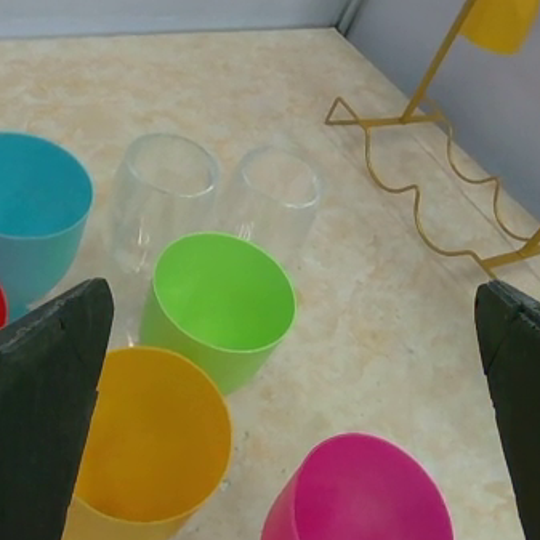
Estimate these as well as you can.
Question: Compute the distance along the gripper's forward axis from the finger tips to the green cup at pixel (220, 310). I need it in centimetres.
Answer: approx. 13.3 centimetres

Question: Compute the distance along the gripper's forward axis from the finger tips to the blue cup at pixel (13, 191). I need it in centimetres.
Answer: approx. 18.1 centimetres

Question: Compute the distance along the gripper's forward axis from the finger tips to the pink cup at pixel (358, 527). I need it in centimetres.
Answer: approx. 0.7 centimetres

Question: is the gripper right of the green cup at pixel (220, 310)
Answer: yes

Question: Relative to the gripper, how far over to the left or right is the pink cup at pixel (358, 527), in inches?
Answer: 1.4 inches right

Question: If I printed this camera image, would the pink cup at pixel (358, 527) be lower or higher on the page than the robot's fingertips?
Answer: lower

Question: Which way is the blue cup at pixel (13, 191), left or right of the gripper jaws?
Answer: left

